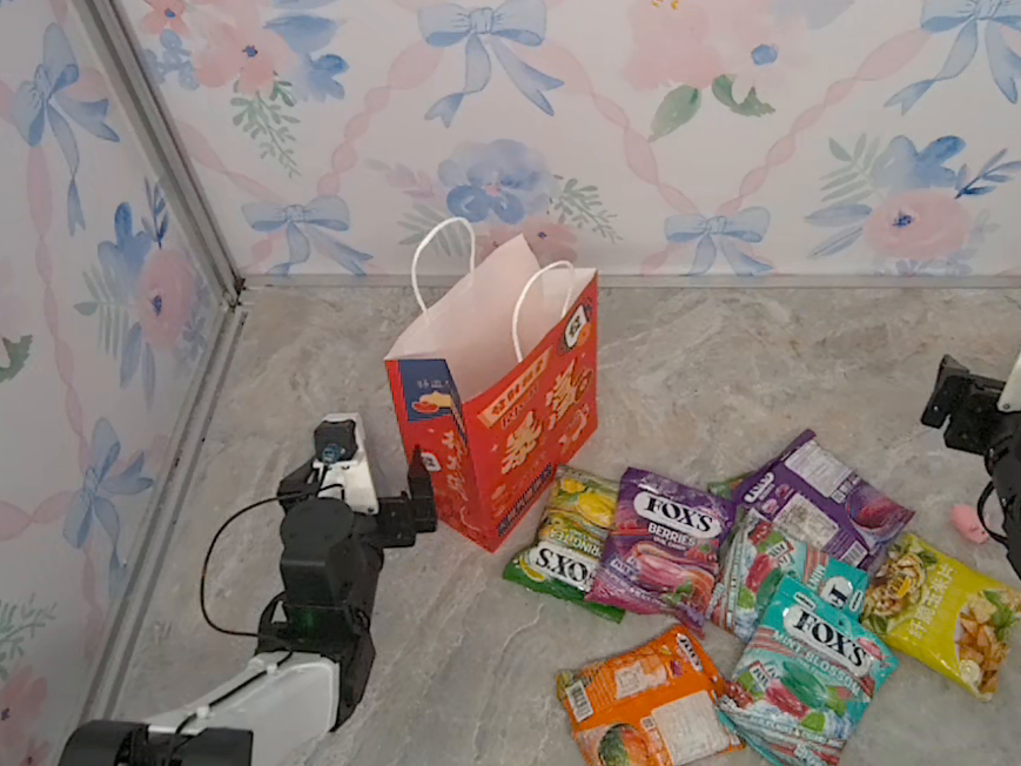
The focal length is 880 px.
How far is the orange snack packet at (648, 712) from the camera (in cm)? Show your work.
Opposite edges: (572, 742), (724, 681)
True span ≈ 15.9 cm
Apparent span = √((724 - 572)² + (742 - 681)²) = 164 px
Distance = focal length · true span / apparent span = 880 · 15.9 / 164 = 85.3 cm
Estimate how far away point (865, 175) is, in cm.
114.0
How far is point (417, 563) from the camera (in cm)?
96.4
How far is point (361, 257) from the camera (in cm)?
124.8
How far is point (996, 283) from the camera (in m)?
1.25
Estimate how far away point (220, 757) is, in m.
0.45
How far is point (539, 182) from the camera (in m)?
1.15
